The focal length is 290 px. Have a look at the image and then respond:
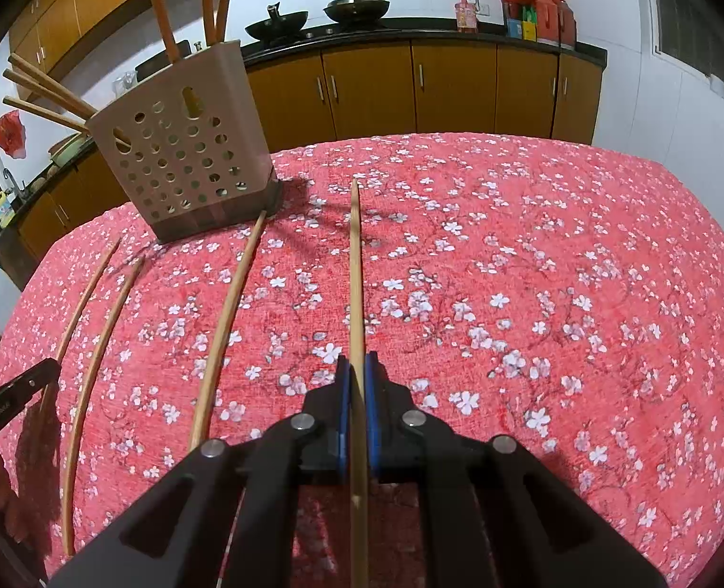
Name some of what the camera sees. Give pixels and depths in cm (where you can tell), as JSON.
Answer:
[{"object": "loose sticks", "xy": [92, 377]}, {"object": "beige perforated utensil holder", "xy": [183, 163], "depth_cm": 17.5}]

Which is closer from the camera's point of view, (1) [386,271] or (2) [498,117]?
(1) [386,271]

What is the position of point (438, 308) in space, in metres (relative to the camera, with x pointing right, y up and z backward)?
(0.040, -0.007, -0.148)

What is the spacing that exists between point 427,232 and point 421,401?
113 millimetres

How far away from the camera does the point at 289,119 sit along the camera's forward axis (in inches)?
43.87

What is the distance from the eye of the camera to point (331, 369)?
134 mm

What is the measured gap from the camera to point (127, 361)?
0.146 metres

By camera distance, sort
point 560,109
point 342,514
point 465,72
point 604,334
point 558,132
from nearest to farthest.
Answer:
point 342,514 < point 604,334 < point 465,72 < point 560,109 < point 558,132

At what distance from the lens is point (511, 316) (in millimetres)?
139

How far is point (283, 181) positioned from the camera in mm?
261

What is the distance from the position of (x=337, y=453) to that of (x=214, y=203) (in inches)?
8.52

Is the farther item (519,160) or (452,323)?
(519,160)

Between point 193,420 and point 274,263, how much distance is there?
111mm

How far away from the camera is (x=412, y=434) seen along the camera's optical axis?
0.230ft

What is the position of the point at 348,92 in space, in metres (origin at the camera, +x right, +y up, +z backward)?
(-0.053, 0.875, -1.052)

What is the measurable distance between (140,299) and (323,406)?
0.638 feet

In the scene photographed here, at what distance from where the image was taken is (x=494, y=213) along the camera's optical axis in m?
0.195

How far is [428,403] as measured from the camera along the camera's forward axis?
11.7 cm
